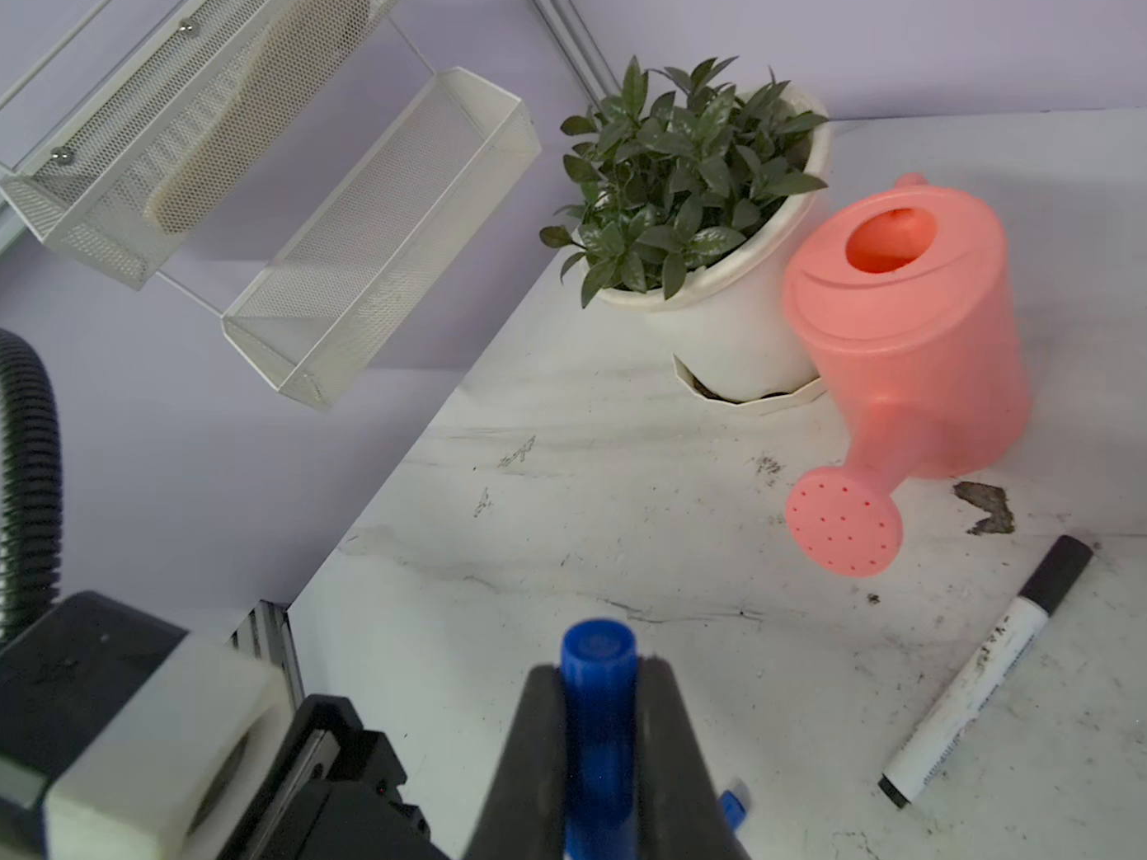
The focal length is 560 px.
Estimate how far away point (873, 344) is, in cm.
24.1
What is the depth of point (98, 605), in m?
0.108
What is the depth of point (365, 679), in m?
0.494
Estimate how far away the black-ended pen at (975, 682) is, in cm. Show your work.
Physical size ~ 13.7 cm
Edge pixels: (890, 797), (1082, 542)
Size in the image = sqrt((1082 - 890)**2 + (797 - 542)**2) = 319 px
Distance = focal length * physical size / size in the image = 560 * 13.7 / 319 = 24.1 cm
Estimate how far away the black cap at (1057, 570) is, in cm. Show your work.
Physical size ~ 3.4 cm
Edge pixels: (1035, 604), (1079, 540)
Size in the image = sqrt((1079 - 1035)**2 + (604 - 540)**2) = 78 px
Distance = focal length * physical size / size in the image = 560 * 3.4 / 78 = 24.4 cm
